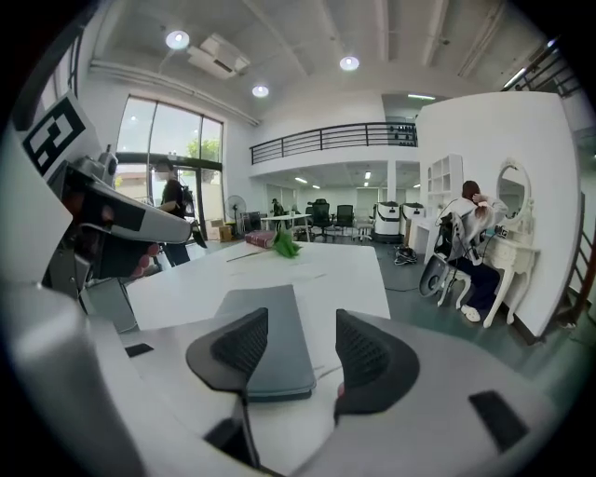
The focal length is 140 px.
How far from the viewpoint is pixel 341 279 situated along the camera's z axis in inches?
14.70

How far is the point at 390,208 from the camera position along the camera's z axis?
319.8 cm

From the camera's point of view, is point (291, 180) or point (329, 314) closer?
point (329, 314)

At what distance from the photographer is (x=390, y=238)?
3.300 meters

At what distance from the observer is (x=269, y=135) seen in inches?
187.62

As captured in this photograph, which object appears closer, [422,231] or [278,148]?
[422,231]

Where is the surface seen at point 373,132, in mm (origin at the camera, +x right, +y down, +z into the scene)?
(2275, -3397, 3600)

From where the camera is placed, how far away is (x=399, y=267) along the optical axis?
197.9 cm

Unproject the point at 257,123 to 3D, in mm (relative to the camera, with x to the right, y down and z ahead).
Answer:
(-1878, -4785, 4734)

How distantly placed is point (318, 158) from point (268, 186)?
298.4cm

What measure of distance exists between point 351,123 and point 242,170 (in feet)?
14.016

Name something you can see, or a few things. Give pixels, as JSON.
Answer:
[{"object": "notebook", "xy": [287, 347]}]

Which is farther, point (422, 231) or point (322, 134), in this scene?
point (322, 134)

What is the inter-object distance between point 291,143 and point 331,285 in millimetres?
5577

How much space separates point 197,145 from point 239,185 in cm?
204.6

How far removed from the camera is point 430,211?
243.3 centimetres

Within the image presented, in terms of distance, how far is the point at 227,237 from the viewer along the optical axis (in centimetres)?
429.6

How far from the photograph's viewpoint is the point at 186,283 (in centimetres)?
33.5
